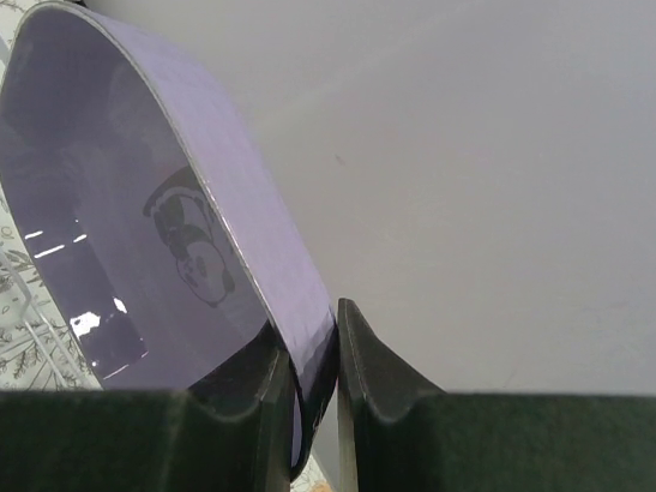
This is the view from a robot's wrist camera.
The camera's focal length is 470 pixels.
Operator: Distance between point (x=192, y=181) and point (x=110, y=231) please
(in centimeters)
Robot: 6 centimeters.
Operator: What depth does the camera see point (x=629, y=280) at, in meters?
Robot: 0.34 meters.
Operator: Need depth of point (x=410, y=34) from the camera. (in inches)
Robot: 14 inches.
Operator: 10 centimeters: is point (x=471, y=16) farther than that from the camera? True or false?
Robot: True.
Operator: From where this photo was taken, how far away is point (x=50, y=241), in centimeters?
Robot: 20 centimeters.
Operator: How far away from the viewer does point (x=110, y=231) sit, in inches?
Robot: 8 inches.
